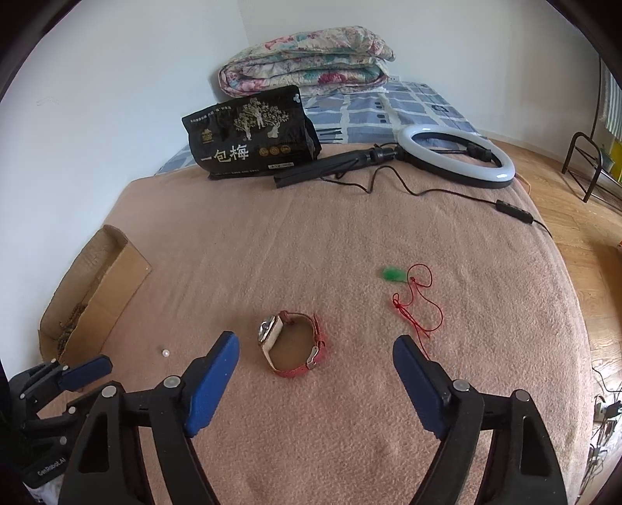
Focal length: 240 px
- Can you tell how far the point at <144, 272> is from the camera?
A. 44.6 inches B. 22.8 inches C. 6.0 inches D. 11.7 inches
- D
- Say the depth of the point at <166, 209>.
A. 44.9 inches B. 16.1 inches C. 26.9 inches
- B
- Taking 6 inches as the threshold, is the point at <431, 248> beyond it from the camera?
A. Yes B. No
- A
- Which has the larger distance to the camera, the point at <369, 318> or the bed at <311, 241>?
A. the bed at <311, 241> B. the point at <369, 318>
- A
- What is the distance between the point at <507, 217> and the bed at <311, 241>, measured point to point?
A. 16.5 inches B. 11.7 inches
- B
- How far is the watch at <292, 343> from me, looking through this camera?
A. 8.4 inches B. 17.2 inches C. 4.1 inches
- A
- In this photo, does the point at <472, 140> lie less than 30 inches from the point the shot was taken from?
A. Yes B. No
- A
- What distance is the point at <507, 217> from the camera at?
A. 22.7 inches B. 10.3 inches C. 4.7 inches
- B
